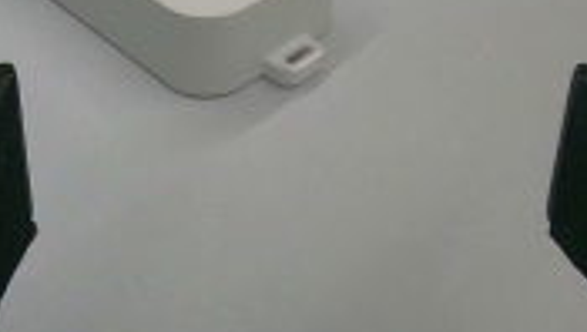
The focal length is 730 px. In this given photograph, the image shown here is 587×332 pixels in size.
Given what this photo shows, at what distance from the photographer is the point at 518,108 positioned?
23.5 cm

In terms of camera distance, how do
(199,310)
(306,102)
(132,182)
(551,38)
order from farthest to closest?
(551,38)
(306,102)
(132,182)
(199,310)

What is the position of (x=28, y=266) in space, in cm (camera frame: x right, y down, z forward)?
(-6.8, 2.6, 18.3)

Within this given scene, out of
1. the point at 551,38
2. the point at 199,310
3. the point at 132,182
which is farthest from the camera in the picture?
the point at 551,38

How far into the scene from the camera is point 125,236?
192mm

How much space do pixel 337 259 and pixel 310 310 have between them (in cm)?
1.7

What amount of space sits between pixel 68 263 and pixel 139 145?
1.72 inches

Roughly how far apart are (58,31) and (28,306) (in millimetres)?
106

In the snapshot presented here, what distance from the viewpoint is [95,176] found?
8.05 inches

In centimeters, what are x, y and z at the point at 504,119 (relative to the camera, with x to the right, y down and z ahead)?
(6.5, -1.5, 23.1)

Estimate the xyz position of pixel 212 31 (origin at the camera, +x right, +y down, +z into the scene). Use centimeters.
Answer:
(-2.3, -3.9, 20.8)

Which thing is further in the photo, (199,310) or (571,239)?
(199,310)

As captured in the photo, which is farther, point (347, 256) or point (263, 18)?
point (263, 18)

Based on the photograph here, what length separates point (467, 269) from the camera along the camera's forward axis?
193mm

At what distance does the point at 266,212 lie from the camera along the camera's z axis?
0.201 metres

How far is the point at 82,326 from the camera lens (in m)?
0.174

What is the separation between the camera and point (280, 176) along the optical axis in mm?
209

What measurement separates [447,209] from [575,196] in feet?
0.331

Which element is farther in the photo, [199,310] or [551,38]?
[551,38]

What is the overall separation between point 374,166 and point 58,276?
93mm

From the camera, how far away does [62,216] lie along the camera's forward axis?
19.4cm

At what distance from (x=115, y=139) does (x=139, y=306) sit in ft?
0.188

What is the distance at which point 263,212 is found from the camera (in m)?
0.201
